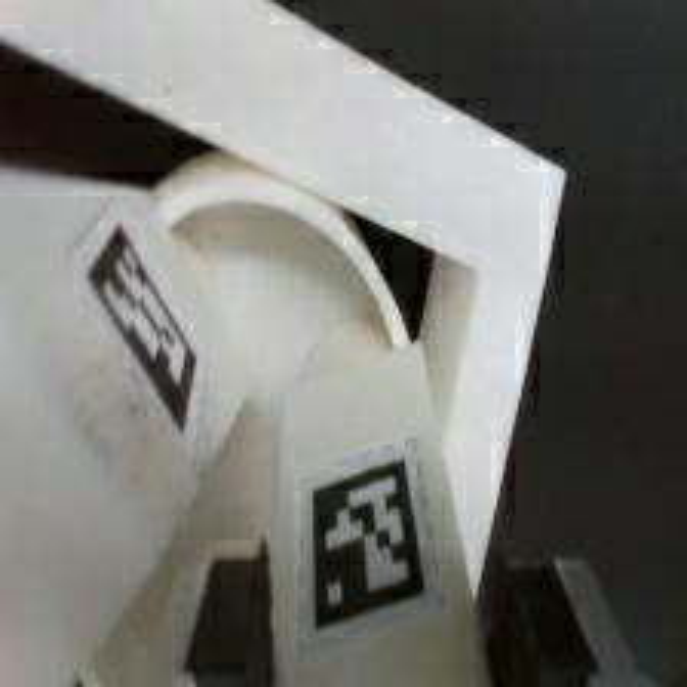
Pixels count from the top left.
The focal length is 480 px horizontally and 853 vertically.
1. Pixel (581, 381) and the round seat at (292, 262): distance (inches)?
4 inches or so.
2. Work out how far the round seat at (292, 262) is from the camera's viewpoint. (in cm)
I'd say 14 centimeters.
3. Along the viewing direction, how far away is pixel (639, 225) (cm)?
The depth is 17 centimeters.
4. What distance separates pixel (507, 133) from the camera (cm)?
Around 16 centimeters.
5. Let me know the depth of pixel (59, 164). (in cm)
That's 13 centimeters.
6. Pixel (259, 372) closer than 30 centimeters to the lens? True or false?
True
